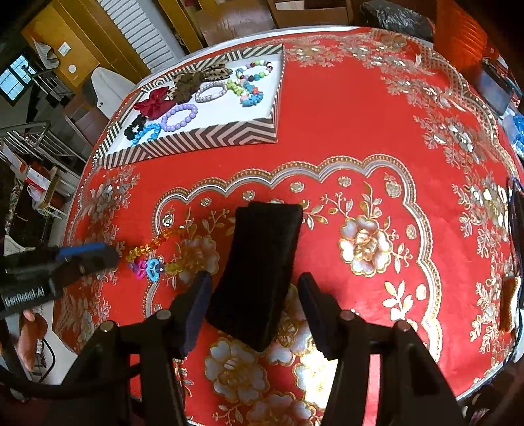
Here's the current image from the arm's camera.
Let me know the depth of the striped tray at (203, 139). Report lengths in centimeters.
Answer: I'd estimate 20.6cm.
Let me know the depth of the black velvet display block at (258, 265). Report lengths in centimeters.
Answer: I'd estimate 13.3cm.
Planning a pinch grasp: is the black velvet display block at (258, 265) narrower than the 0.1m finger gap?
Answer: Yep.
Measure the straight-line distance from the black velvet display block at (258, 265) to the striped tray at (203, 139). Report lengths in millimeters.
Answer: approx 155mm
